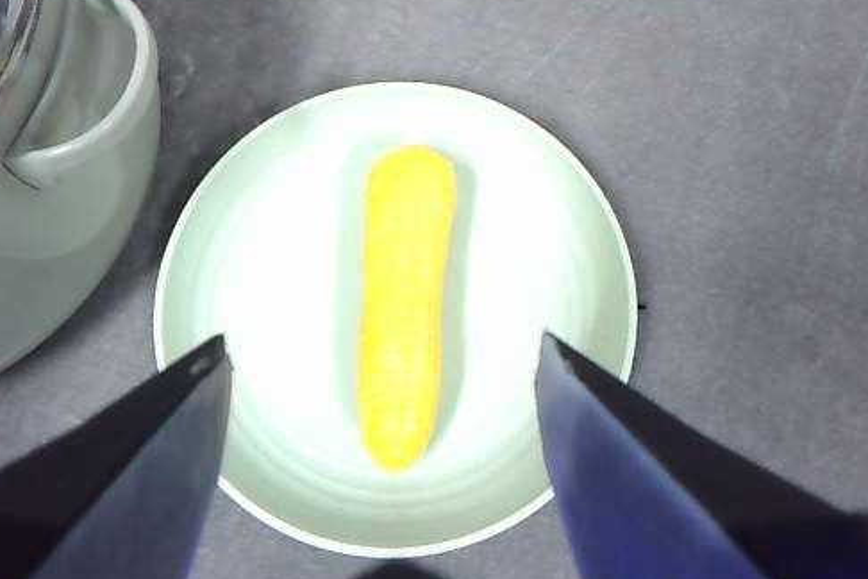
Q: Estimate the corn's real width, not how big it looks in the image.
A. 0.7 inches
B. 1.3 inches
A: B.
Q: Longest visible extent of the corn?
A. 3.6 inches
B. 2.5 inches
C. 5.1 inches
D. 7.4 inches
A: C.
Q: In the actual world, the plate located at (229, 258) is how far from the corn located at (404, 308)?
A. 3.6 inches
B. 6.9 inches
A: A.
